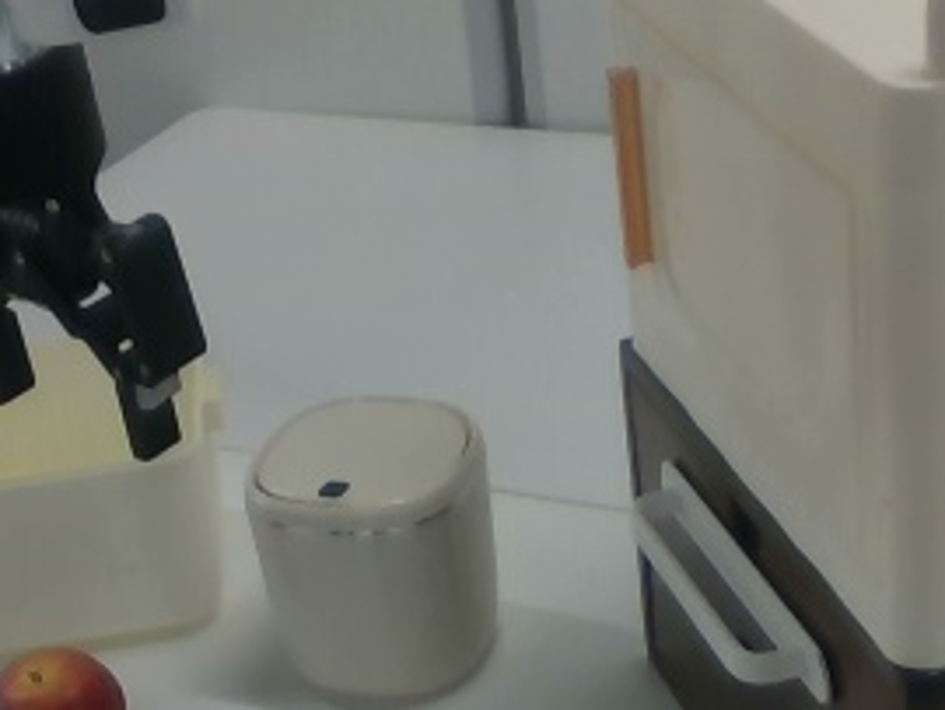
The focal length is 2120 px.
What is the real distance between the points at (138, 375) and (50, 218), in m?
0.07
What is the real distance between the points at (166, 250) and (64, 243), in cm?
3.9
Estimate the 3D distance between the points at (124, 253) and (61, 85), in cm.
6.4
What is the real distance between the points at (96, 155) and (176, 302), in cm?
6.3
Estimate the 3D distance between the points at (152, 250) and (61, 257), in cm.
4.0
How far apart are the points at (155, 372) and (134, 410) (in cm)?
3.4
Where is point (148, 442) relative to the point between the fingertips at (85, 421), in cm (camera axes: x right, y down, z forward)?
3.1, 1.2, -3.8
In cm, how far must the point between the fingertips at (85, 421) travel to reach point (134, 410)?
5.6
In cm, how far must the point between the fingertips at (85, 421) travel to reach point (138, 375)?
7.1
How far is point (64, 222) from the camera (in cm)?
79.4
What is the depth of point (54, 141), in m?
0.78
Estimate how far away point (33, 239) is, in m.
0.81
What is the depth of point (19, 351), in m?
0.90
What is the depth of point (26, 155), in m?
0.77
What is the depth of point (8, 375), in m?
0.90
